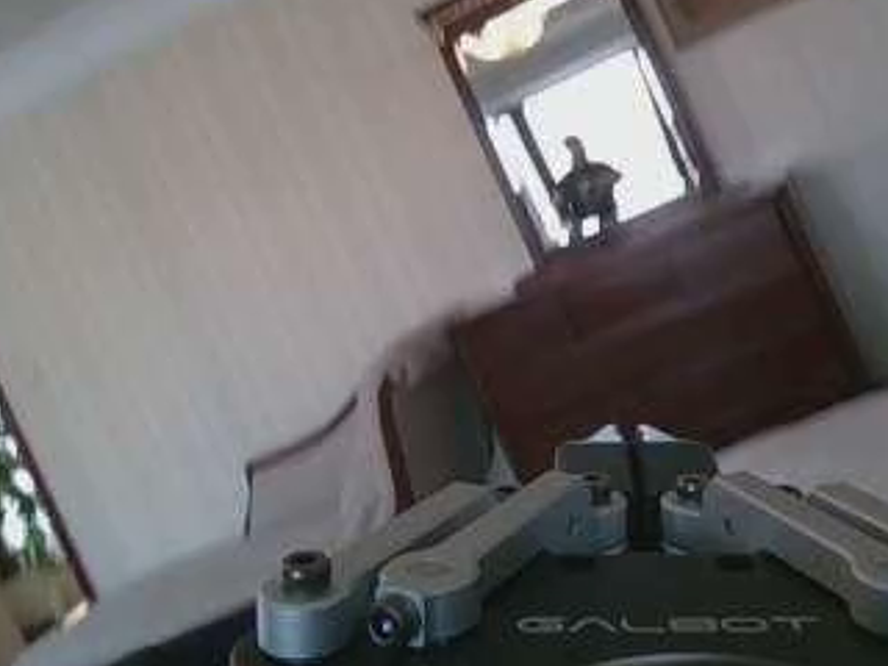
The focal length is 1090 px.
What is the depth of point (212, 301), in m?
4.062
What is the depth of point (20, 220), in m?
4.190
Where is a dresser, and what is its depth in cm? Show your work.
Position in the image: (695, 326)
Edge pixels: (489, 413), (824, 277)
Apparent size = √((824 − 489)² + (413 − 277)²) = 362 px
Real size ≈ 110.7 cm
Depth = focal length × real size ÷ apparent size = 1090 × 110.7 ÷ 362 = 333.3 cm
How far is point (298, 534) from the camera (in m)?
3.622
